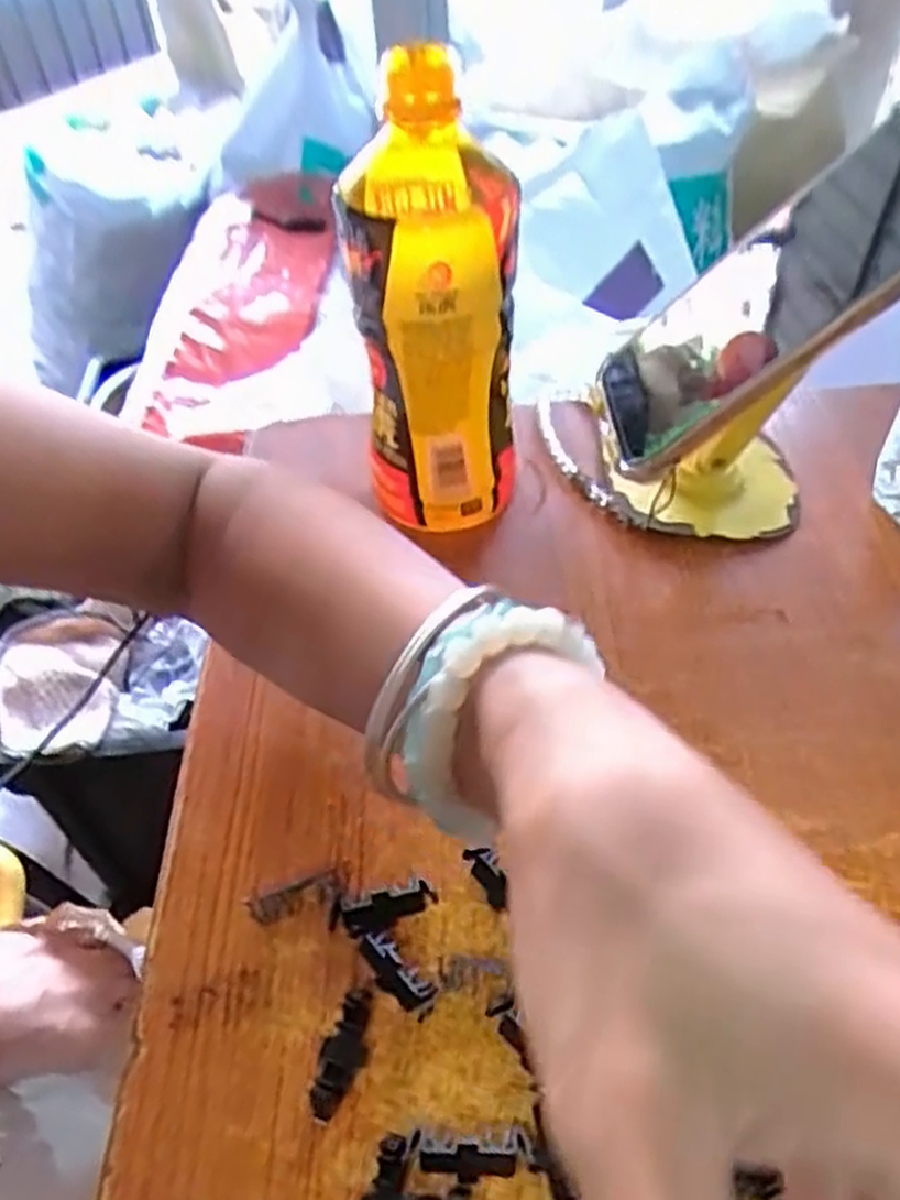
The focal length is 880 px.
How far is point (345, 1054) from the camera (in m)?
0.261
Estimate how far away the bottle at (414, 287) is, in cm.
37.5
